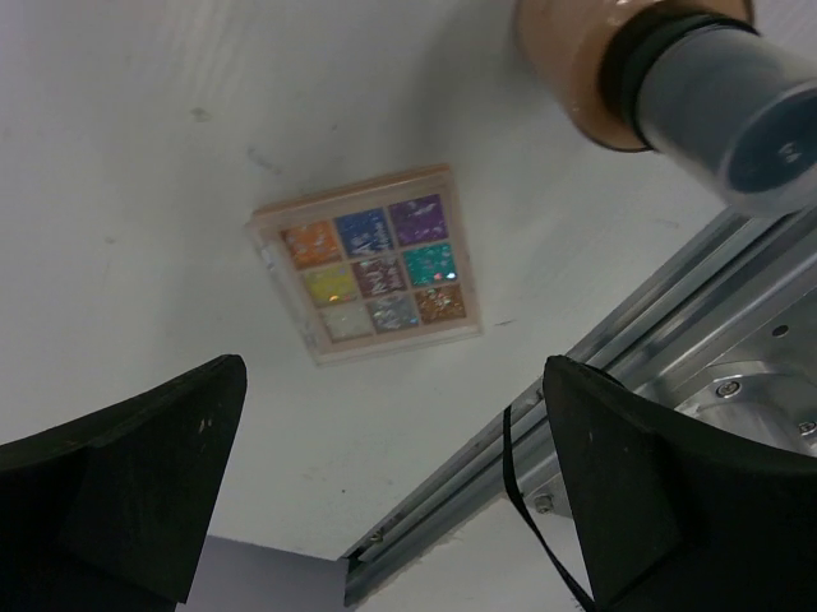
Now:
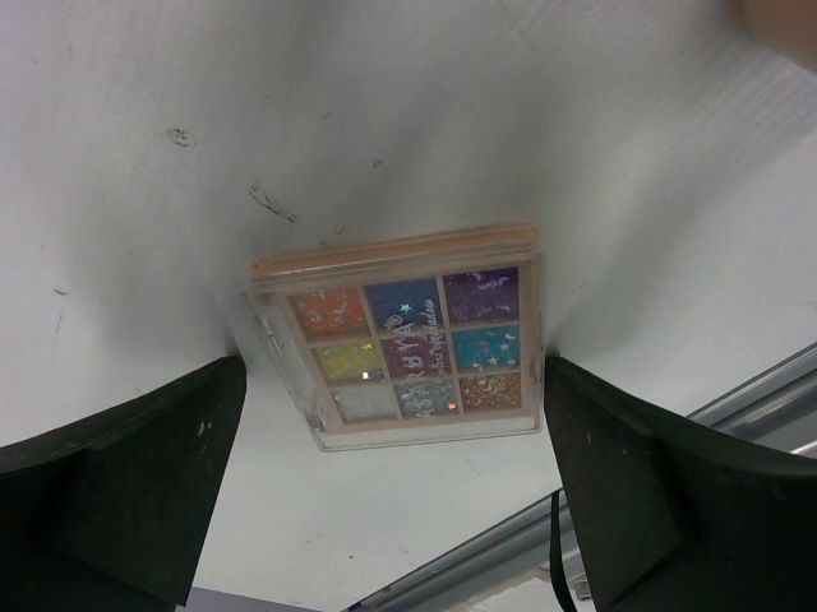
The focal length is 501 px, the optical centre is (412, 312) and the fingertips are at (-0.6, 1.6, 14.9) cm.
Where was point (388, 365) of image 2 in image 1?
[359, 286]
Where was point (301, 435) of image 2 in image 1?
[301, 355]
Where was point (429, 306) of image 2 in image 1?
[382, 232]
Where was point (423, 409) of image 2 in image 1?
[391, 324]
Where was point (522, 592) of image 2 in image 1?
[492, 514]
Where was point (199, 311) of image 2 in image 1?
[216, 250]
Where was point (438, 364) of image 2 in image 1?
[396, 282]
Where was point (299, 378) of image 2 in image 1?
[294, 303]
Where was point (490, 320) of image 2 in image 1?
[428, 240]
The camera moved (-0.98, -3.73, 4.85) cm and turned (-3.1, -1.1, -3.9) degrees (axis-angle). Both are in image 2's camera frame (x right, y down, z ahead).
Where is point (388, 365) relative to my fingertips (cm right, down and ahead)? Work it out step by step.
In image 1: (359, 286)
Lens distortion: small
Corrected for the turn = (359, 286) rotated by (3.1, 1.1, 3.9) degrees = (371, 256)
Disparity in y = 256 - 365 = -109 px
Pixels from centre = 256 - 312 = -56 px
Depth = (focal length · move down - pixels from centre · move ahead) / disparity = (501 · (-3.73) - (-56) · 4.85) / (-109) = (-1868.73 - (-271.6)) / (-109) = -1597.13 / (-109) = 14.7 cm
Right of the camera = (x - centre x) · depth / focal length = (388 - 412) · 14.7 / 501 = -0.7 cm
Down from the camera = (y - centre y) · depth / focal length = (365 - 312) · 14.7 / 501 = 1.6 cm
Offset = (right, down, depth) - fingertips = (-0.7, 1.6, 14.7) - (-0.6, 1.6, 14.9) = (-0.1, 0.0, -0.2) cm
Between the fingers? yes
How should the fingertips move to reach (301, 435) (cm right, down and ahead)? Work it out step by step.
In image 1: (301, 355)
Lens distortion: small
Corrected for the turn = (301, 355) rotated by (3.1, 1.1, 3.9) degrees = (310, 320)
Disparity in y = 320 - 435 = -115 px
Pixels from centre = 320 - 312 = 8 px
Depth = (focal length · move down - pixels from centre · move ahead) / disparity = (501 · (-3.73) - 8 · 4.85) / (-115) = (-1868.73 - 38.8) / (-115) = -1907.53 / (-115) = 16.6 cm
Right of the camera = (x - centre x) · depth / focal length = (301 - 412) · 16.6 / 501 = -3.7 cm
Down from the camera = (y - centre y) · depth / focal length = (435 - 312) · 16.6 / 501 = 4.1 cm
Offset = (right, down, depth) - fingertips = (-3.7, 4.1, 16.6) - (-0.6, 1.6, 14.9) = (-3.1, 2.5, 1.7) cm
Between the fingers? no
